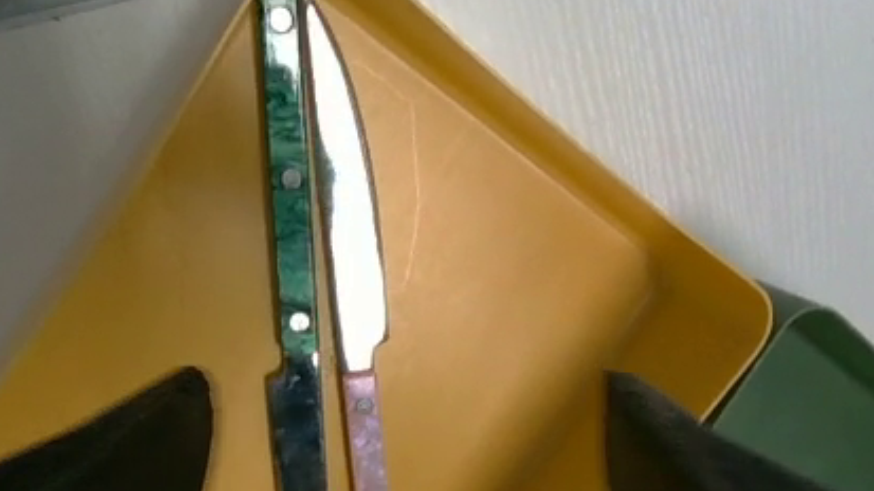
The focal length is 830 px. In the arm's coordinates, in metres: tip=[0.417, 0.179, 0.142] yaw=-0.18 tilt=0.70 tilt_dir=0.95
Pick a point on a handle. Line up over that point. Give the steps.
Handle: at (358, 384)
Where the gripper would land: (291, 252)
Error right in the picture ≈ 0.020 m
Error up in the picture ≈ -0.046 m
Picture right, in the arm's axes = (cos(yaw), sin(yaw)) = (cos(-0.18), sin(-0.18)) = (0.984, -0.179)
Picture up, in the arm's axes = (-sin(yaw), cos(yaw)) = (0.179, 0.984)
Move = error right * picture right + error up * picture up = 0.020 * (0.984, -0.179) + (-0.046) * (0.179, 0.984) = (0.011, -0.049) m
Target = tip + move = (0.417, 0.179) + (0.011, -0.049) = (0.428, 0.130) m
Distance to move = sqrt(0.011^2 + (-0.049)^2) = 0.050 m
Already lined up (within 0.02 m)? 0.050 >= 0.02, so no
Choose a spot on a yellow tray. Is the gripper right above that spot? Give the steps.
Yellow tray: at (538, 278)
Where the gripper would land: (291, 252)
Error right in the picture ≈ 0.086 m
Error up in the picture ≈ -0.016 m
Picture right, in the arm's axes = (cos(yaw), sin(yaw)) = (cos(-0.18), sin(-0.18)) = (0.984, -0.179)
Picture up, in the arm's axes = (-sin(yaw), cos(yaw)) = (0.179, 0.984)
Move = error right * picture right + error up * picture up = 0.086 * (0.984, -0.179) + (-0.016) * (0.179, 0.984) = (0.082, -0.031) m
Target = tip + move = (0.417, 0.179) + (0.082, -0.031) = (0.499, 0.148) m
Distance to move = sqrt(0.082^2 + (-0.031)^2) = 0.088 m
Lined up (within 0.02 m)? 0.088 >= 0.02, so no
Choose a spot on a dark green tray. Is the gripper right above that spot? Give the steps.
Dark green tray: at (824, 403)
Where the gripper would land: (291, 252)
Error right in the picture ≈ 0.221 m
Error up in the picture ≈ -0.081 m
Picture right, in the arm's axes = (cos(yaw), sin(yaw)) = (cos(-0.18), sin(-0.18)) = (0.984, -0.179)
Picture up, in the arm's axes = (-sin(yaw), cos(yaw)) = (0.179, 0.984)
Move = error right * picture right + error up * picture up = 0.221 * (0.984, -0.179) + (-0.081) * (0.179, 0.984) = (0.203, -0.119) m
Target = tip + move = (0.417, 0.179) + (0.203, -0.119) = (0.620, 0.060) m
Distance to move = sqrt(0.203^2 + (-0.119)^2) = 0.235 m
Lined up (within 0.02 m)? 0.235 >= 0.02, so no
